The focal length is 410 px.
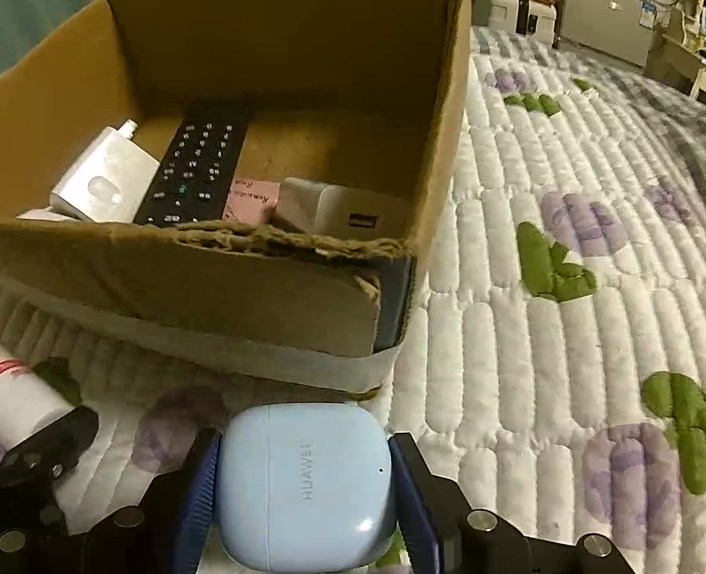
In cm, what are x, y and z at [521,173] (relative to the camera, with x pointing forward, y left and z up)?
(21.6, -9.7, 6.6)

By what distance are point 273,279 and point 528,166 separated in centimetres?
19.5

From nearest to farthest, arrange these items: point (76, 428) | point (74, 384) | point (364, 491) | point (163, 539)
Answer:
point (163, 539), point (364, 491), point (76, 428), point (74, 384)

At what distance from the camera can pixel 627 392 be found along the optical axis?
5.20 inches

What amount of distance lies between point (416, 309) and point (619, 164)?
16.9 cm

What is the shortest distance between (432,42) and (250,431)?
215mm

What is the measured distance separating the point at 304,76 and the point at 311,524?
24.8cm

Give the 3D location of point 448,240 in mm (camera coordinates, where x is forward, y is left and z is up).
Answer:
(201, -48, 23)

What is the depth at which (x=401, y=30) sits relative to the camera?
19.7cm

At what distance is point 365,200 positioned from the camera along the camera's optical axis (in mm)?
154

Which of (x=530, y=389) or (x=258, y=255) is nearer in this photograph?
(x=258, y=255)

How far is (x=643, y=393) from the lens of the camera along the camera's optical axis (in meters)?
0.129

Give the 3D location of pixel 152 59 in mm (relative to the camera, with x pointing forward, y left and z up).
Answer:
(236, 135, 168)

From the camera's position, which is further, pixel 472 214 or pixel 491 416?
pixel 472 214

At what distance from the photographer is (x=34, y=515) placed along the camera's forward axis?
3.36 inches

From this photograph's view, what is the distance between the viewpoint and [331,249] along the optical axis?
0.238ft

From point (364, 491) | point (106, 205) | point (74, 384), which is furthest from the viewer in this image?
point (106, 205)

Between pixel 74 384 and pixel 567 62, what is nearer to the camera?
pixel 74 384

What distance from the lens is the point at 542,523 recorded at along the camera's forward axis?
117mm

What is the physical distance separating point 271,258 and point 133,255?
0.035m

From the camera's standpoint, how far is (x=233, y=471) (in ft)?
0.303

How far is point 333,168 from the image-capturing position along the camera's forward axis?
22.8cm
